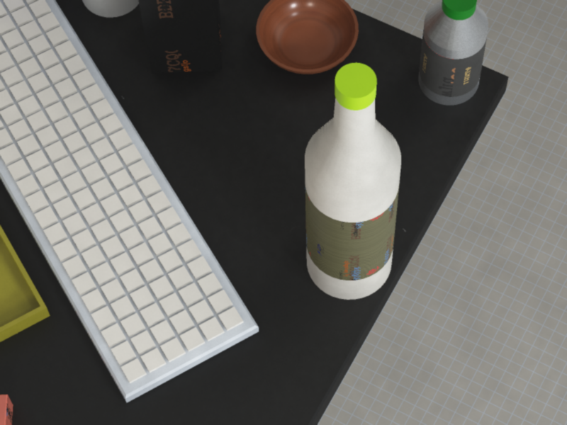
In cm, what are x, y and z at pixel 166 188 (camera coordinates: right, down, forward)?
(-10.7, -2.2, 139.2)

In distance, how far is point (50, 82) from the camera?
144.7 centimetres

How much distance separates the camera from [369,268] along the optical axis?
1304 mm

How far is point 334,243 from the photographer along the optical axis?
1259 millimetres

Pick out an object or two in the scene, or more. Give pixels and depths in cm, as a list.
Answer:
- bowl [307,34]: 147.8 cm
- bottle [351,192]: 118.2 cm

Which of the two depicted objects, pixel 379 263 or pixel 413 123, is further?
pixel 413 123

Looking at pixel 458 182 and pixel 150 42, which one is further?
pixel 458 182

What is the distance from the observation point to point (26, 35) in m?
1.47

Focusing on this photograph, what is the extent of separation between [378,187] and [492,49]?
1.07 metres

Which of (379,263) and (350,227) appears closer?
(350,227)

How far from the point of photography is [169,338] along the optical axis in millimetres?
1323

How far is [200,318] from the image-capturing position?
1329mm

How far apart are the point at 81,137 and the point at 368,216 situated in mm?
334

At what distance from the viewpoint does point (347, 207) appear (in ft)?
3.93

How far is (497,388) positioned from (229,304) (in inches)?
28.78

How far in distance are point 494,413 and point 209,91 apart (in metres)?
0.71

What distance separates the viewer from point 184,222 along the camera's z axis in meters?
1.38

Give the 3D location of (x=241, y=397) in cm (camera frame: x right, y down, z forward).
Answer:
(-3.6, 15.9, 131.3)
